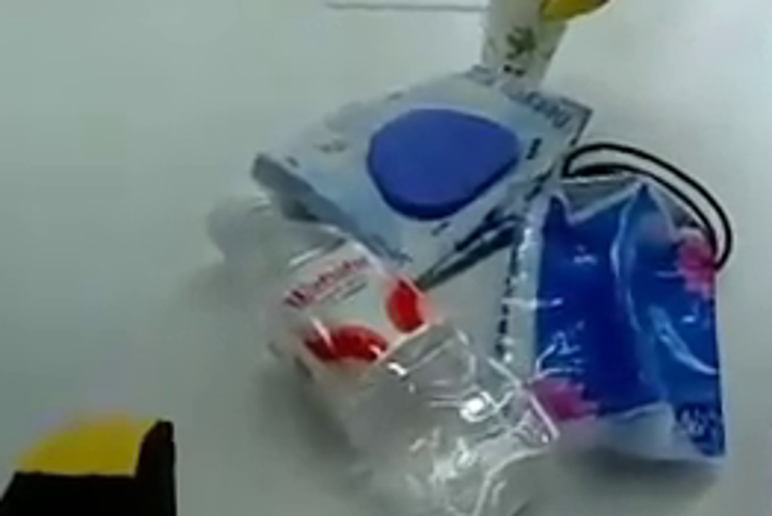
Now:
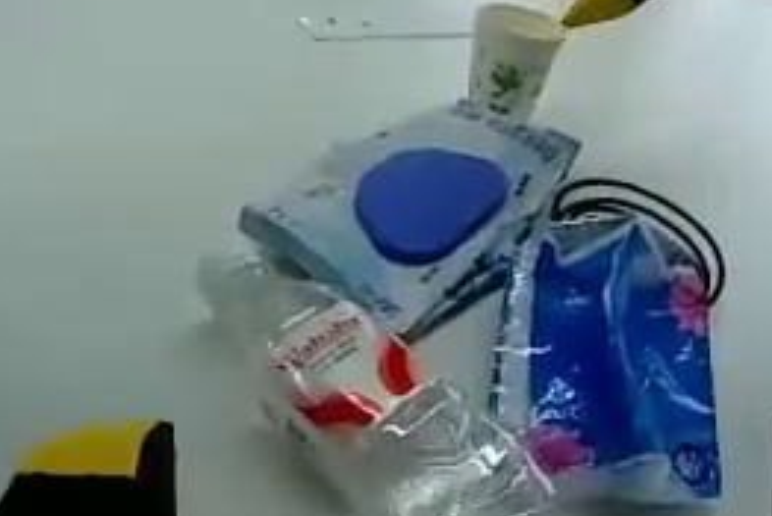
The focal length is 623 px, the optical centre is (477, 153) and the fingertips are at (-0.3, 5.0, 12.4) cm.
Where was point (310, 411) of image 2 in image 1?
[316, 345]
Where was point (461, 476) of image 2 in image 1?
[465, 415]
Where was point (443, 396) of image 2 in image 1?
[450, 336]
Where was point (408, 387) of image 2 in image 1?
[415, 326]
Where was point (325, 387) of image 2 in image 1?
[333, 323]
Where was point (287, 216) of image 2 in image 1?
[300, 166]
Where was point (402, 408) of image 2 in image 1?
[408, 345]
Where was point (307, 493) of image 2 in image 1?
[312, 434]
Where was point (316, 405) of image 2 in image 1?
[323, 340]
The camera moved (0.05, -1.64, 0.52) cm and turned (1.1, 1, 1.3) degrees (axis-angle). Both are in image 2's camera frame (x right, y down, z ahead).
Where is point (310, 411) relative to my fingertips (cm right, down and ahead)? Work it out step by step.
Match in image 1: (316, 345)
Lens distortion: too large to triangulate
Depth ≈ 19.4 cm
Right of the camera ≈ -5.7 cm
Down from the camera ≈ 8.8 cm
Offset = (right, down, depth) - fingertips = (-5.7, 8.8, 19.4) - (-0.3, 5.0, 12.4) = (-5.4, 3.8, 7.0) cm
If I closed now, would that point be between the fingertips? no
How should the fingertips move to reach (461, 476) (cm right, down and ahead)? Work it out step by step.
Match in image 1: (465, 415)
Lens distortion: too large to triangulate
Depth ≈ 19.1 cm
Right of the camera ≈ -0.6 cm
Down from the camera ≈ 10.9 cm
Offset = (right, down, depth) - fingertips = (-0.6, 10.9, 19.1) - (-0.3, 5.0, 12.4) = (-0.3, 5.9, 6.7) cm
If I closed now, would that point be between the fingertips? no
